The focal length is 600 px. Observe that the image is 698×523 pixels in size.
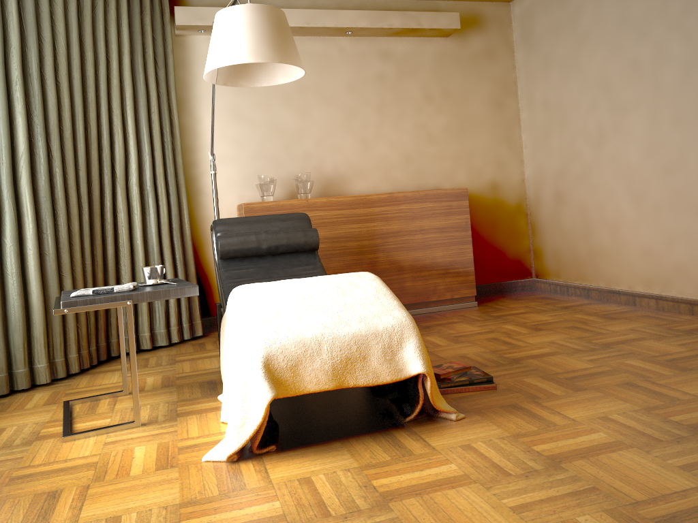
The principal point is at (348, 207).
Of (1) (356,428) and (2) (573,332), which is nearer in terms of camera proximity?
(1) (356,428)

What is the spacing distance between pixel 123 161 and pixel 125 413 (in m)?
1.73

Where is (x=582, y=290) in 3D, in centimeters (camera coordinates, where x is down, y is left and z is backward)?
(63, -176, -454)

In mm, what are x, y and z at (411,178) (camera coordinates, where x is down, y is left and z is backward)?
(-231, -504, -4864)

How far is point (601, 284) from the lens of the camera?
434 centimetres

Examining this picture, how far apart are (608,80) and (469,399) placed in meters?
2.73

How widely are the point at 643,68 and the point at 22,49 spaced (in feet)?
12.0

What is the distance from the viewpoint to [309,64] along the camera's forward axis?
4.66 metres

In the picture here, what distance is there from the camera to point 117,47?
3748 millimetres

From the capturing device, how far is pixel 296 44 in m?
4.63

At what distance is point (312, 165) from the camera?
4.63m

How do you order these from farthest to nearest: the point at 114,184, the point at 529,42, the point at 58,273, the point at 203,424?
the point at 529,42
the point at 114,184
the point at 58,273
the point at 203,424

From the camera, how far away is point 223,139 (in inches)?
175

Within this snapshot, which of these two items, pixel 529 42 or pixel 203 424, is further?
pixel 529 42

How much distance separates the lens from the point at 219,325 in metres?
3.20

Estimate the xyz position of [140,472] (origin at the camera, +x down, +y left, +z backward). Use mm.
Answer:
(837, 659, -1900)

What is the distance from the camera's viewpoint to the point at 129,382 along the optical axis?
10.0 ft

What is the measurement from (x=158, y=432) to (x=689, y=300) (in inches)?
121

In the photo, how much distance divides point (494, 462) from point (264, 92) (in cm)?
339

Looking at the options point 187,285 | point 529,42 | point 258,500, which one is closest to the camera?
point 258,500

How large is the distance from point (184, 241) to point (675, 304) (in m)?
3.18

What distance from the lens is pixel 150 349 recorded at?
388 cm

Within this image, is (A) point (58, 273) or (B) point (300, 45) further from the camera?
(B) point (300, 45)
